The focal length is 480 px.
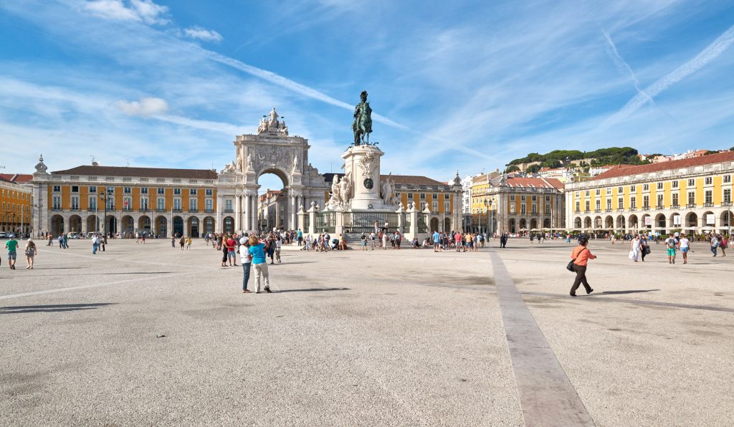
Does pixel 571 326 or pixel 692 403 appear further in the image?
pixel 571 326

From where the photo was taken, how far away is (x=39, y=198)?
252ft

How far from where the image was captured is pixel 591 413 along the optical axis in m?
3.79

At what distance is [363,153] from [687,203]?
5748 centimetres

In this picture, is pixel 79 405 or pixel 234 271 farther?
pixel 234 271

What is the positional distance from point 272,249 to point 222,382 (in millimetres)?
13449

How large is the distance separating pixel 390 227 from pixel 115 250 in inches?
749

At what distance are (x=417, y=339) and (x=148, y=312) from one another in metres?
4.71

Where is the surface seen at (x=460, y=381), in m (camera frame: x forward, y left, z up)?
(4.54, -0.89, -1.60)

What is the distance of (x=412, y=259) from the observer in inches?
803

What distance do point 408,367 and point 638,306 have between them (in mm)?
5565

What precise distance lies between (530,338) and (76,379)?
202 inches

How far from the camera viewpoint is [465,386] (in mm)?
4402

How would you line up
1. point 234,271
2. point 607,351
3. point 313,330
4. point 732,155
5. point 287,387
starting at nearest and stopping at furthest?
point 287,387 < point 607,351 < point 313,330 < point 234,271 < point 732,155

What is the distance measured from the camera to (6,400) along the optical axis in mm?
4059

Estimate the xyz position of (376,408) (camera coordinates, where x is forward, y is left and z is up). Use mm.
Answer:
(3934, -80, -1609)

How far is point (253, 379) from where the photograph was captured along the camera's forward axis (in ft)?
15.1

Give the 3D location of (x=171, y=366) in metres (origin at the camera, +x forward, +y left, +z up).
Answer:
(5.00, 2.05, -1.61)

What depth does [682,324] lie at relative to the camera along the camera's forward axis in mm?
6941

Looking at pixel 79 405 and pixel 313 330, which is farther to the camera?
pixel 313 330

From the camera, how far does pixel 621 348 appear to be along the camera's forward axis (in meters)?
5.64

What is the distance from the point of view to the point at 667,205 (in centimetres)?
6875

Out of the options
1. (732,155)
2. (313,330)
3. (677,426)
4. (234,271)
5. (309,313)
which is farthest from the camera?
(732,155)
